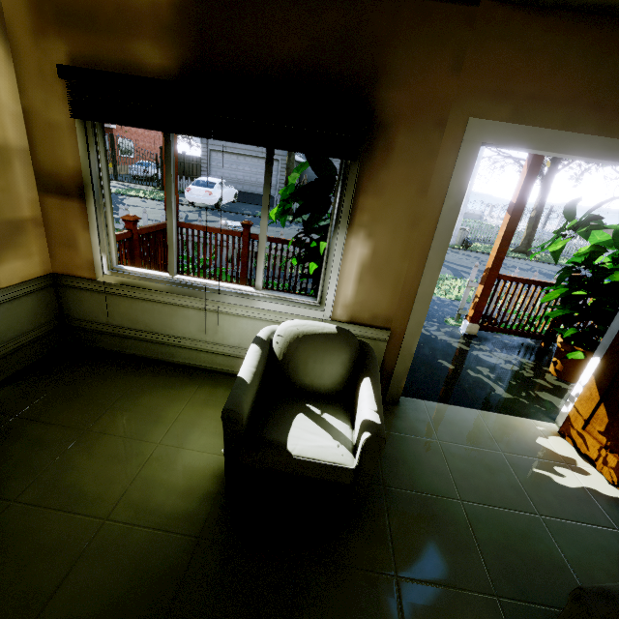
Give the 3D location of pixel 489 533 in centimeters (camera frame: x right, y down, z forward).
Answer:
(106, 131, 182)

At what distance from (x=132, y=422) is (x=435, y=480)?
7.01 ft

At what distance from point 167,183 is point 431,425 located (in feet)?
9.35

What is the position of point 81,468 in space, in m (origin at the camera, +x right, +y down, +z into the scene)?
(-1.34, 0.94, 1.82)

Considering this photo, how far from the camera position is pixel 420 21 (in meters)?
1.80

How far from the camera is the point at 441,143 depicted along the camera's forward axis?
2018mm

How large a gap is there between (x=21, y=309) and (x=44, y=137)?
4.23 feet

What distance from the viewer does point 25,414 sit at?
2.12 m

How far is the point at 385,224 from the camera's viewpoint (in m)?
2.24

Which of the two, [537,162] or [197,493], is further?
[537,162]

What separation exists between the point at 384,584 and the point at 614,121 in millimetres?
2929

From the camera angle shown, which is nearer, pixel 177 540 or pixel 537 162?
pixel 177 540

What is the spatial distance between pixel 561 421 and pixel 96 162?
4.43 meters

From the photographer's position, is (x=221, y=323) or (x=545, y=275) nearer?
(x=221, y=323)

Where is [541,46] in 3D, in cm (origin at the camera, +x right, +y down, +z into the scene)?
(134, -152, 179)

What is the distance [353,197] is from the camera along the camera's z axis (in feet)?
7.20

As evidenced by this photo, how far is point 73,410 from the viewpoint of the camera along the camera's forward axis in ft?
7.23

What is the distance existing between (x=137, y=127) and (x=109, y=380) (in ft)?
6.31

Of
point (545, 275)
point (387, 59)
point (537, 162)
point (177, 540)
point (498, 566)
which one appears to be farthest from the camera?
point (545, 275)

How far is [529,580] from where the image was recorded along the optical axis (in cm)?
161

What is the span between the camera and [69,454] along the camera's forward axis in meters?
1.90

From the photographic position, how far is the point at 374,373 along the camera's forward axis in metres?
1.90

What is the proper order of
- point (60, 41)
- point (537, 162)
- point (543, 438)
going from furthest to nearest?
point (537, 162)
point (543, 438)
point (60, 41)
